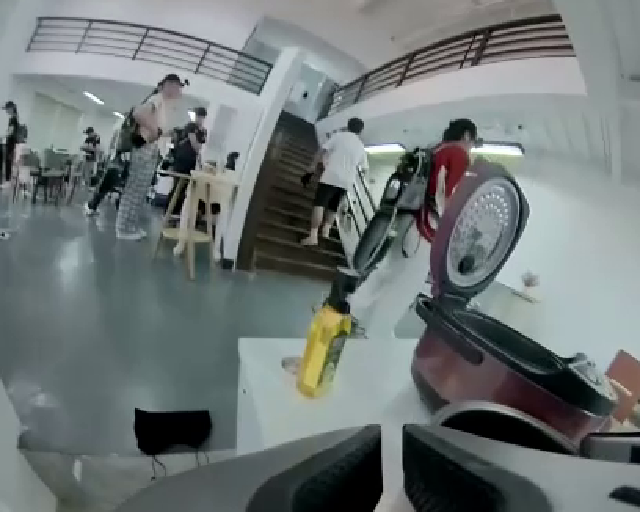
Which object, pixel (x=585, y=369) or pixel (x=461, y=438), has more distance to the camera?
pixel (x=585, y=369)

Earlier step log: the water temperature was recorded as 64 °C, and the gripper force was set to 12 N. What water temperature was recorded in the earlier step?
64 °C

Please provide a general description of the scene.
The photo shows a spacious indoor area with a grey floor, a staircase and railed upper levels, where several people are standing or walking. In the foreground, a white surface holds an open appliance and a bottle, with the dark jaws of a gripper at the bottom edge.

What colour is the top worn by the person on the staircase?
The person on the staircase is wearing a white top.

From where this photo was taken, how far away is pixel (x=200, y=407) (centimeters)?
82.7

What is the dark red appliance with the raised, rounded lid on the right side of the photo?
A rice cooker

